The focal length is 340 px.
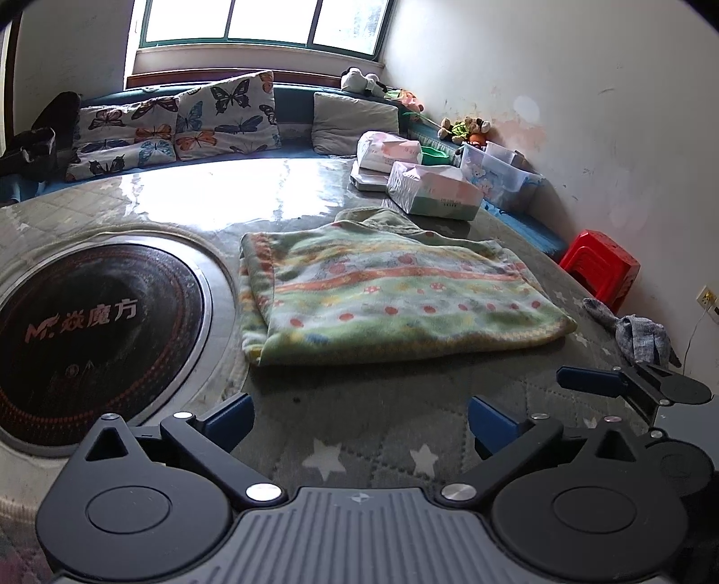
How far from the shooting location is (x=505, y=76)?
1.519 m

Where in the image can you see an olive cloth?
(382, 220)

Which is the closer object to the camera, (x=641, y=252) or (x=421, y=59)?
(x=641, y=252)

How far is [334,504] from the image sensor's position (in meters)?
0.055

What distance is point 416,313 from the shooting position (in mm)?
254

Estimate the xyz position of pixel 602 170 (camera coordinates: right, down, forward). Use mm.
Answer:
(1205, -734, 1236)

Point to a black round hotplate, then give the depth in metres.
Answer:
[90,324], 0.200 metres

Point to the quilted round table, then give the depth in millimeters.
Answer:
(382, 431), 197 millimeters

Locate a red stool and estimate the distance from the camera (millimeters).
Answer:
(602, 265), 1116 millimeters

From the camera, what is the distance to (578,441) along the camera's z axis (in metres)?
0.075

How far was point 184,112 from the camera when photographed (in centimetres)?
132.0

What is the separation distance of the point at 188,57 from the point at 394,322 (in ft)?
8.744

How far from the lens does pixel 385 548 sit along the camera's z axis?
0.147 ft

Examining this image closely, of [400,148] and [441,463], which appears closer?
[441,463]

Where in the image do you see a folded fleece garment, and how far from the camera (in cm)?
(396, 292), 26.4 cm

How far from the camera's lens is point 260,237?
0.282m

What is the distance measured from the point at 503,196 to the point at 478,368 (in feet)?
5.223

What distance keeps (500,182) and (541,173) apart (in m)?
0.303

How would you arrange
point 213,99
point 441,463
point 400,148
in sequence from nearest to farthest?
1. point 441,463
2. point 400,148
3. point 213,99

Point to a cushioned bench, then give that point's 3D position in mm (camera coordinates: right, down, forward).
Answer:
(294, 112), at (-410, -1228, 1717)

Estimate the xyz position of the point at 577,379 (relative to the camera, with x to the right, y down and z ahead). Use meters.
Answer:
(0.161, 0.047, 0.210)

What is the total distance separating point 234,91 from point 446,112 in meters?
1.442

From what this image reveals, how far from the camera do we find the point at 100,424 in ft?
0.273
